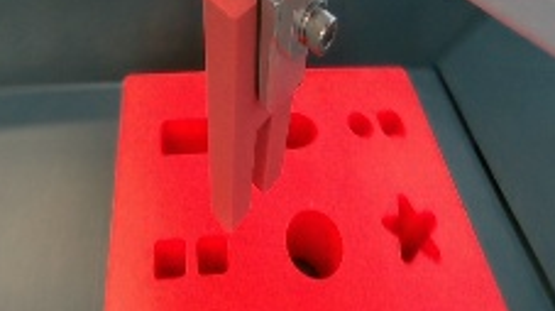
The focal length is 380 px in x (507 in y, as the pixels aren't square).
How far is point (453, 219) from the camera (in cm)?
24.9
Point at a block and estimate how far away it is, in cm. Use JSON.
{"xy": [355, 304], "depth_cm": 21.5}
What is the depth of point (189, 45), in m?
0.348
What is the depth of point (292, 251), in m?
0.261
